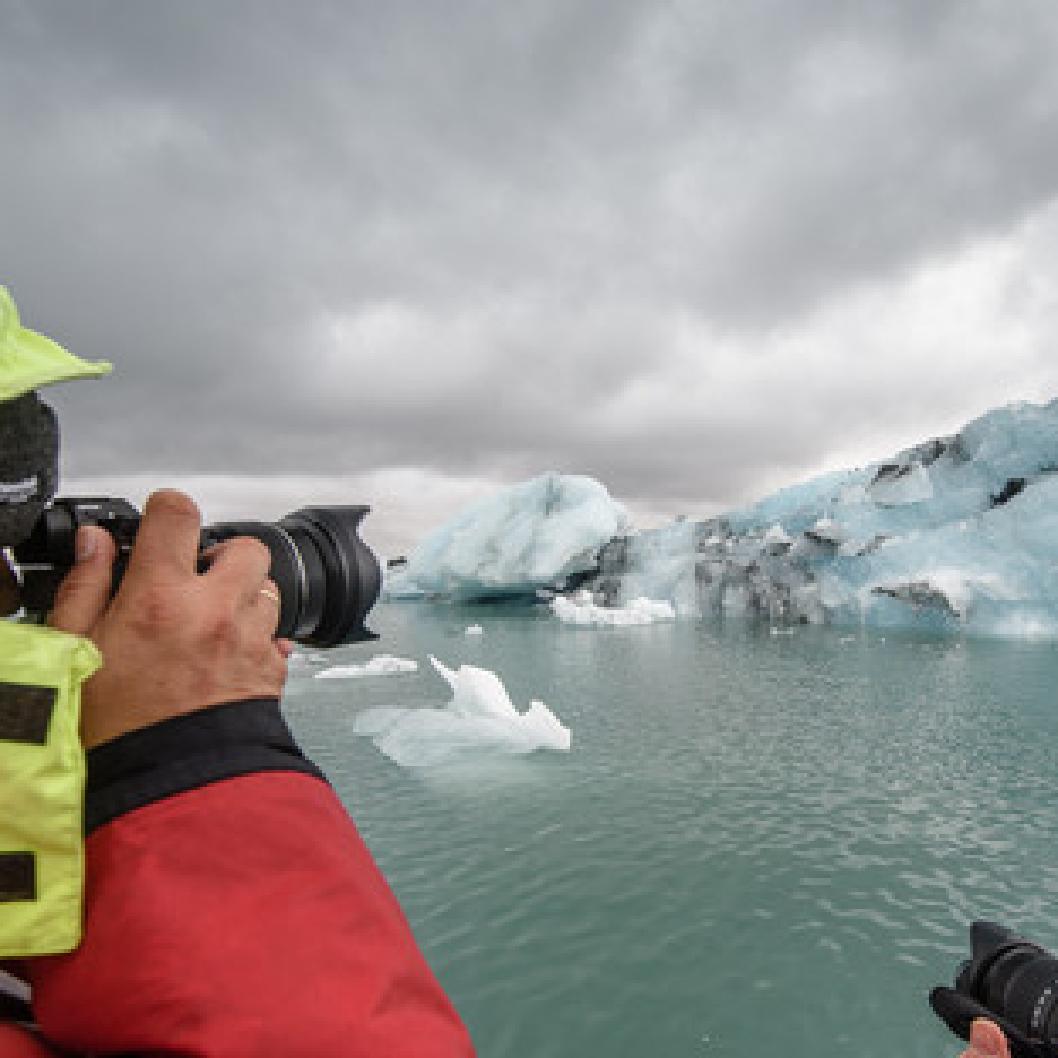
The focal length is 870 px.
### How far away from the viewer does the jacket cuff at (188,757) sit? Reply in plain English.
From where the picture was taken, the jacket cuff at (188,757) is about 34 cm away.

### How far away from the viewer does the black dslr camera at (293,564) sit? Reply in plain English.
From where the picture was taken, the black dslr camera at (293,564) is about 49 cm away.

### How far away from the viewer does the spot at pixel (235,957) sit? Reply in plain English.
From where the picture was taken, the spot at pixel (235,957) is about 31 cm away.

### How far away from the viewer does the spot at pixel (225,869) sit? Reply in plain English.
From where the picture was taken, the spot at pixel (225,869) is about 33 cm away.

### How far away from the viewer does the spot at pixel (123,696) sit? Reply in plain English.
From where the picture was taken, the spot at pixel (123,696) is about 35 cm away.

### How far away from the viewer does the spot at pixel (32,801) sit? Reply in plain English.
From where the picture was taken, the spot at pixel (32,801) is about 30 cm away.

